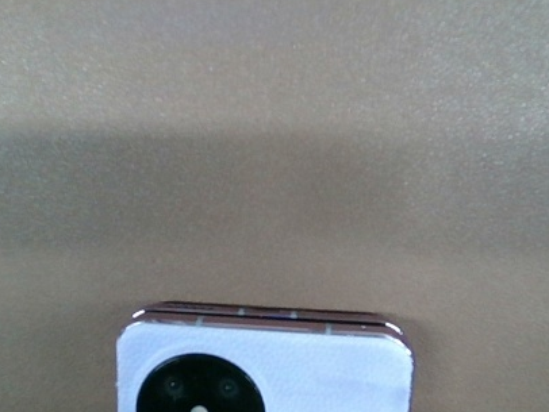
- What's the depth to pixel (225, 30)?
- about 12.7 cm
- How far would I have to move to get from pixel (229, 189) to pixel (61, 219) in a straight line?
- about 4.4 cm
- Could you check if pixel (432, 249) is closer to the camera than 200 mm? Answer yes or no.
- yes
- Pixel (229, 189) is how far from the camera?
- about 13.2 cm
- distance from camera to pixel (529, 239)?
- about 12.8 cm
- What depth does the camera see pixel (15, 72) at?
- about 13.2 cm
